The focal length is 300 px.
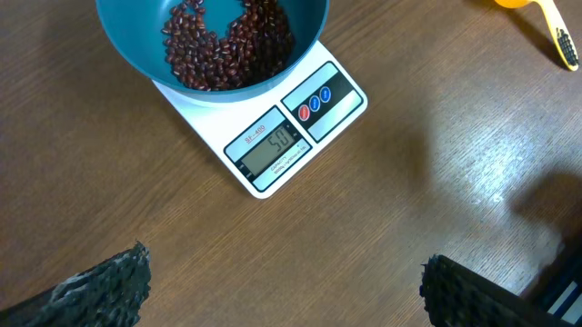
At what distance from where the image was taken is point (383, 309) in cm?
28.9

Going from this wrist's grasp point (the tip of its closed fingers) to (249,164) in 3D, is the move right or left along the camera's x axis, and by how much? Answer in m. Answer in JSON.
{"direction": "left", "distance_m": 0.039}

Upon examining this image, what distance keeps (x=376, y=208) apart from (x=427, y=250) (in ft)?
0.220

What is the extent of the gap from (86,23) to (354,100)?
0.295 meters

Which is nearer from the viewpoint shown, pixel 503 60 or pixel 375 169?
pixel 375 169

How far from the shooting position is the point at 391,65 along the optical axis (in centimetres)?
32.9

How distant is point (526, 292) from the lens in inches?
11.87

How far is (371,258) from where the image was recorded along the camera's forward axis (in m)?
0.295

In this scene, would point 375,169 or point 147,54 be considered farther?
point 375,169

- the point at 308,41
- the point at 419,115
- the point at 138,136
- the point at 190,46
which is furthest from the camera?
the point at 419,115

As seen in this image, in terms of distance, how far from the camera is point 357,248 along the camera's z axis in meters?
0.296

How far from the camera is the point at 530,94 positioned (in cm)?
33.6

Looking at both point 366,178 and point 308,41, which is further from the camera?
point 366,178

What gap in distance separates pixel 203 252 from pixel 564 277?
1.210 ft

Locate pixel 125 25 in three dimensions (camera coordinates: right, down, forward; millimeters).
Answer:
(-132, -110, 233)

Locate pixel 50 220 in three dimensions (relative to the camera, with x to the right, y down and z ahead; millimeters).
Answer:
(-231, 53, 279)

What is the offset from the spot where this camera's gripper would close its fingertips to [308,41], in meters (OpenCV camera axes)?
(0.014, -0.131, 0.138)

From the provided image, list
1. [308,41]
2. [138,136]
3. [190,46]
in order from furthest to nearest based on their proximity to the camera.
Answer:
[138,136] → [190,46] → [308,41]

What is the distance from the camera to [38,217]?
0.916ft

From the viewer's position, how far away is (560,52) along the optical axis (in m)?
0.335

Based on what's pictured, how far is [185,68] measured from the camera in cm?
26.6

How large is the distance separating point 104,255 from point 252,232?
0.142m

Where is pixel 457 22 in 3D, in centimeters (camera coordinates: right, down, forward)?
(19.5, -16.7, 34.3)

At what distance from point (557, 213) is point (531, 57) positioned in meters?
0.180

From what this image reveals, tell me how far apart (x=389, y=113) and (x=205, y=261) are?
243mm

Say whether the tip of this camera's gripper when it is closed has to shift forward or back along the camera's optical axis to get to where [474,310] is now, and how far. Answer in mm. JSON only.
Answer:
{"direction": "back", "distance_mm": 21}

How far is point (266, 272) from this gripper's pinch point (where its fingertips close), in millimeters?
205
